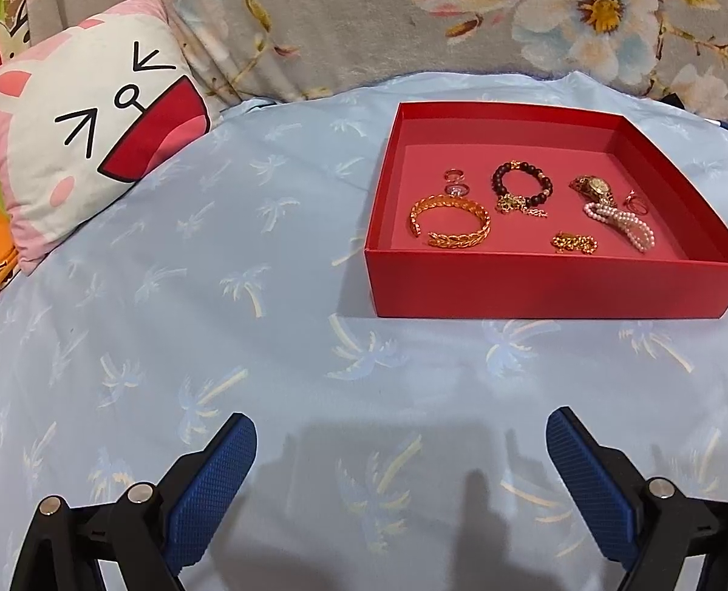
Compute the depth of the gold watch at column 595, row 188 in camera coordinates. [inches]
10.1 in.
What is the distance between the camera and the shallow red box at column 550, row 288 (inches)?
6.9 in.
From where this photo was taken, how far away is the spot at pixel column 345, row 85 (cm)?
51.0 cm.
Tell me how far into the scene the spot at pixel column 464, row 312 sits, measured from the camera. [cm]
19.8 cm.
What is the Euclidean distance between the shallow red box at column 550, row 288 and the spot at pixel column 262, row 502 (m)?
0.175 m.
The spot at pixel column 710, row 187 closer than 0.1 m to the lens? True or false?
False.
